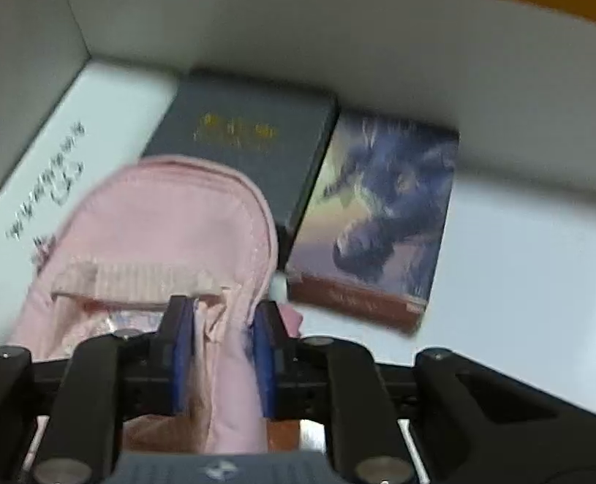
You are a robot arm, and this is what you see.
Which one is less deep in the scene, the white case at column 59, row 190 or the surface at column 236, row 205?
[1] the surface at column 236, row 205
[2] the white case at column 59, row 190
[1]
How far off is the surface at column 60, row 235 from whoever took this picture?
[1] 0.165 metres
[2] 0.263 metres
[1]
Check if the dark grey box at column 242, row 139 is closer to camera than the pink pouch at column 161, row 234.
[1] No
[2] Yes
[1]
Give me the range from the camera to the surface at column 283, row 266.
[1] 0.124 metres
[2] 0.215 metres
[2]
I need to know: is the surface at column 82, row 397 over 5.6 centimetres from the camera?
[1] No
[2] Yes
[2]
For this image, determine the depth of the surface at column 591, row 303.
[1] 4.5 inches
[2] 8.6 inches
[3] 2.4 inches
[2]
